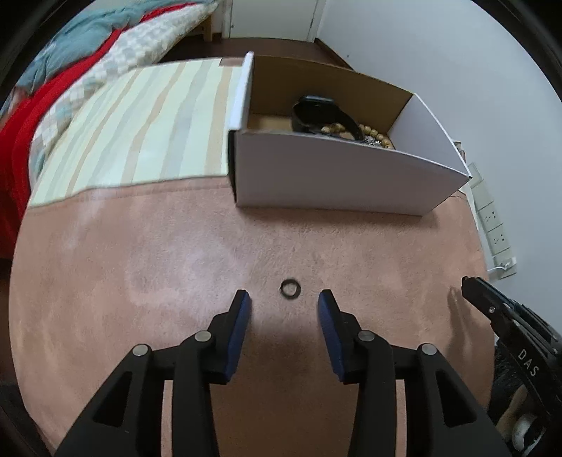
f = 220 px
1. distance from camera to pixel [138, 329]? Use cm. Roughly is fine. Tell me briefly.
About 11 cm.
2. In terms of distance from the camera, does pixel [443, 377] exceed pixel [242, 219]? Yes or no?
no
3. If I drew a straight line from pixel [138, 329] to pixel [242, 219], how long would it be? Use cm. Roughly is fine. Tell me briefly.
About 11 cm.
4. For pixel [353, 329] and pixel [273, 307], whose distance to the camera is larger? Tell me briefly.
Pixel [273, 307] is further.
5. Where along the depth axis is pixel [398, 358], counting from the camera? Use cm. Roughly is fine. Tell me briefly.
The depth is 7 cm.
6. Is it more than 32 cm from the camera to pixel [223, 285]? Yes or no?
no
